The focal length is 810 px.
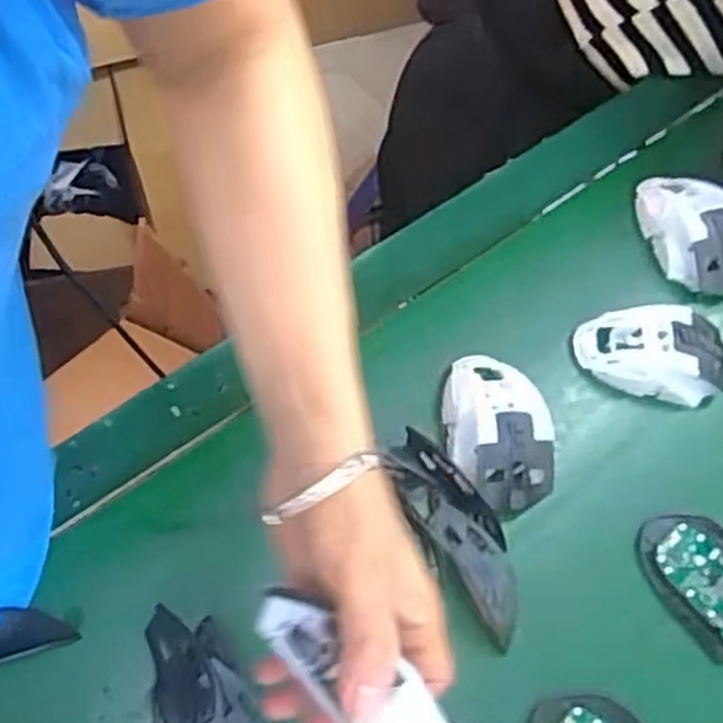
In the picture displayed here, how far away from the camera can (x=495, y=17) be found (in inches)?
38.58

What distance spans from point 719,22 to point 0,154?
0.717 meters

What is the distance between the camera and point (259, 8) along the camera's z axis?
35.9cm

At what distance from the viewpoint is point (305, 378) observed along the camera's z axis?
14.06 inches

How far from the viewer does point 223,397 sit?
0.560 m

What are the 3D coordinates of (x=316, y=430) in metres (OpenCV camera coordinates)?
(-0.022, 0.030, 0.349)

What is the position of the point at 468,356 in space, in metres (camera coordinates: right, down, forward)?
(0.071, -0.002, 0.636)

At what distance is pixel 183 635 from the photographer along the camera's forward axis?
1.540ft

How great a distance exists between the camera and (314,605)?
1.078 feet

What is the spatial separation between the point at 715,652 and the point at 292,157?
0.437 m

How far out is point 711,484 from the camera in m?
0.637

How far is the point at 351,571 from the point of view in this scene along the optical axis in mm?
317

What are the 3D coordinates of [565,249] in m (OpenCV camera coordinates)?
(0.155, -0.089, 0.713)

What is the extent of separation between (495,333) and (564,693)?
26.2 cm

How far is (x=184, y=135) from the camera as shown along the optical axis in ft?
1.223
